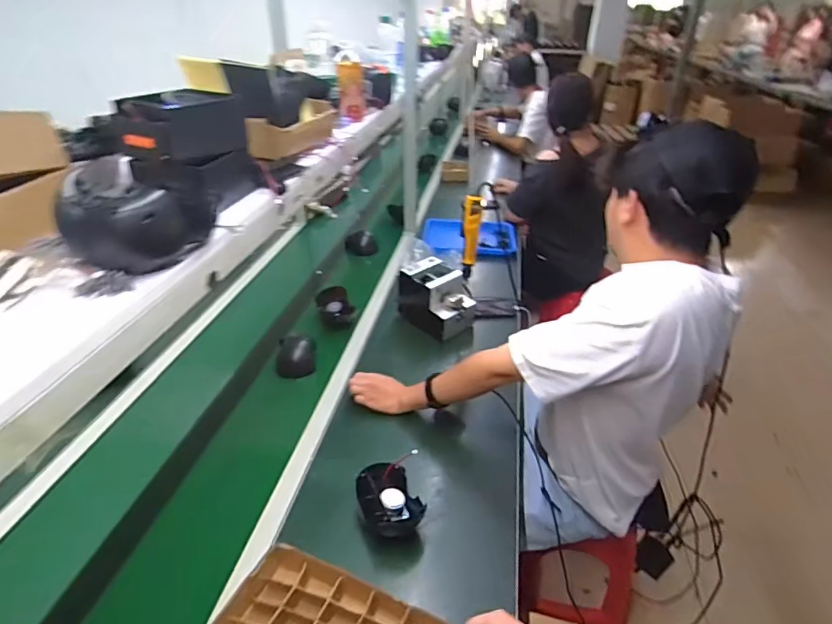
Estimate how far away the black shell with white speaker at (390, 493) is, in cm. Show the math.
Edge pixels: (410, 451), (410, 536)
Actual span parallel to the image plane ≈ 14.4 cm
Span in the image = 536 − 451 = 85 px
Focal length ≈ 480 px
Distance = focal length × actual span ÷ span in the image = 480 × 14.4 ÷ 85 = 81.3 cm
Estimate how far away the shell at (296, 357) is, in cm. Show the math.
Edge pixels: (295, 335), (295, 379)
Actual span parallel to the image plane ≈ 11.0 cm
Span in the image = 379 − 335 = 44 px
Distance = focal length × actual span ÷ span in the image = 480 × 11.0 ÷ 44 = 120.0 cm
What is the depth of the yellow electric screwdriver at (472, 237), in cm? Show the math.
Edge pixels: (472, 195), (470, 276)
Actual span parallel to the image plane ≈ 20.3 cm
Span in the image = √((472 − 470)² + (276 − 195)²) = 81 px
Distance = focal length × actual span ÷ span in the image = 480 × 20.3 ÷ 81 = 120.3 cm
